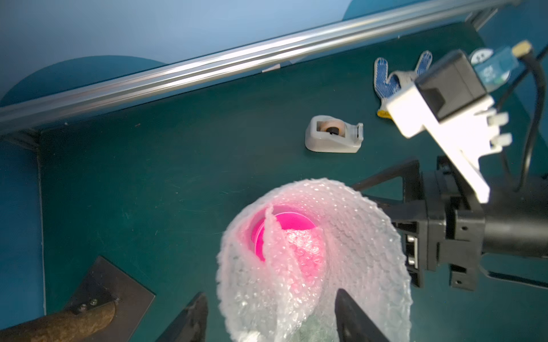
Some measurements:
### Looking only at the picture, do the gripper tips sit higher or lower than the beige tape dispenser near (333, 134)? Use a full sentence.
In the picture, the gripper tips appear lower than the beige tape dispenser near (333, 134).

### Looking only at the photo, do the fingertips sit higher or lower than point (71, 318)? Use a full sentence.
In the photo, the fingertips appear higher than point (71, 318).

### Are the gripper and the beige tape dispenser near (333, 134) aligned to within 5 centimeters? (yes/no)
no

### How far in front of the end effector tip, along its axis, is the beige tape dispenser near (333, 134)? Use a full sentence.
In the pointing direction, the distance still to close between the jaws and the beige tape dispenser near (333, 134) is 318 millimeters.

